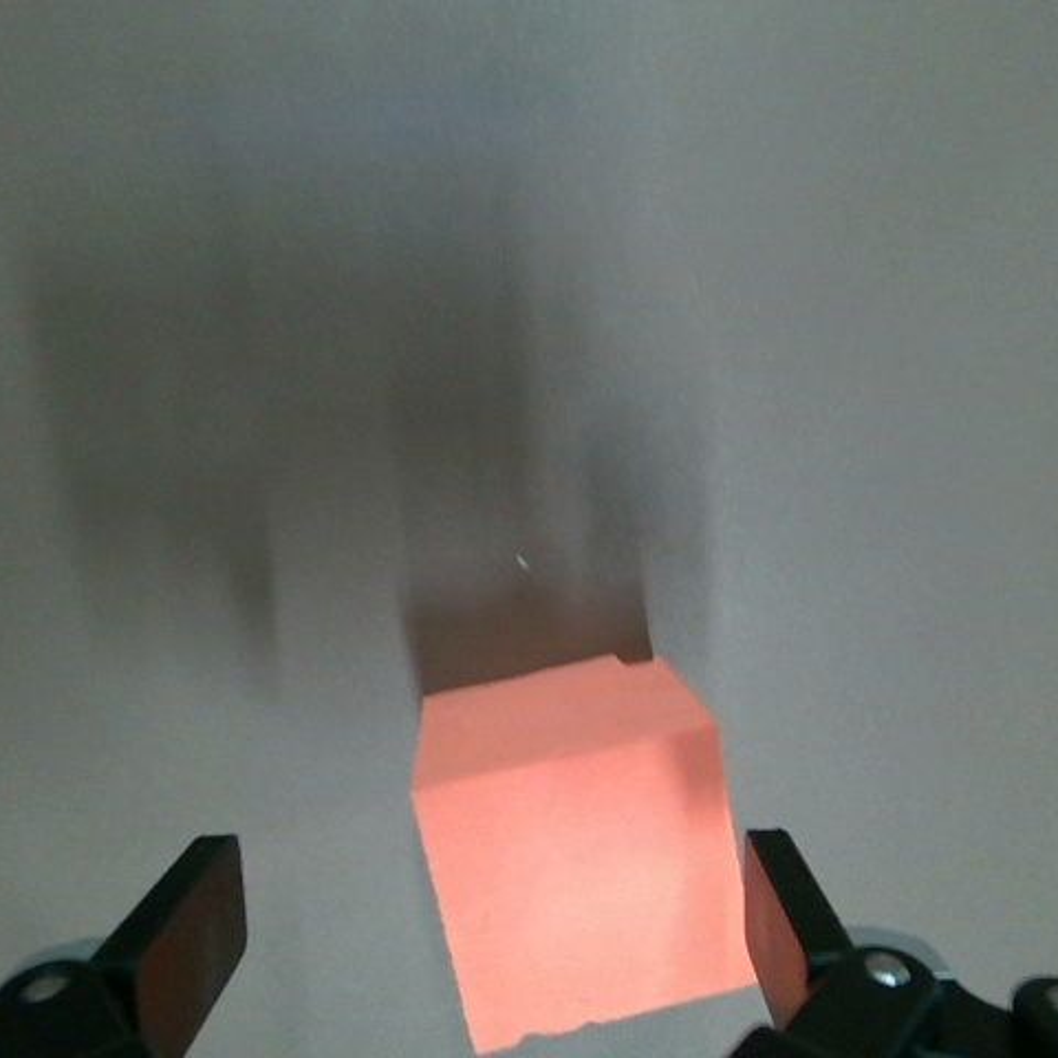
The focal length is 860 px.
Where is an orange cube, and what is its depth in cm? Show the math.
Pixel: (578, 849)
Endpoints: (542, 676), (626, 1016)
Size in the image = sqrt((626 - 542)^2 + (1016 - 676)^2) = 350 px
Real size: about 7.7 cm
Depth = focal length * real size / size in the image = 860 * 7.7 / 350 = 18.9 cm
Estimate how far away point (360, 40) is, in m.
0.20
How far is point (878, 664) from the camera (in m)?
0.23
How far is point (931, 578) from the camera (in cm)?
22.8
